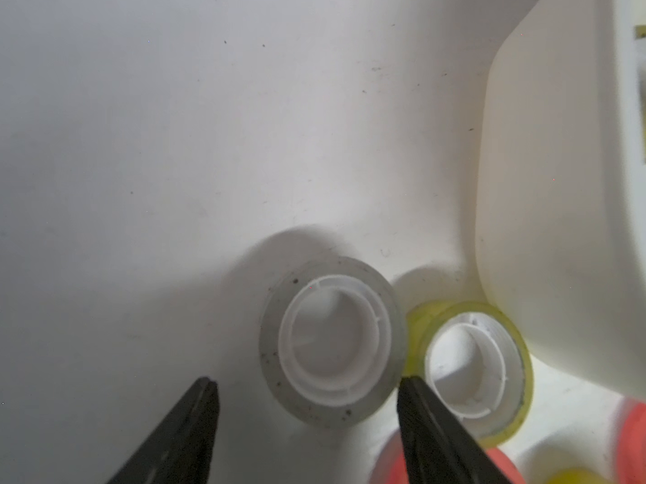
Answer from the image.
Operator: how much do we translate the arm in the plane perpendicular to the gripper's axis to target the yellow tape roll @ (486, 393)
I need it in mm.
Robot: right by 62, down by 13
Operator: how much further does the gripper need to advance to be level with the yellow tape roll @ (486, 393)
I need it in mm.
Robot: 7
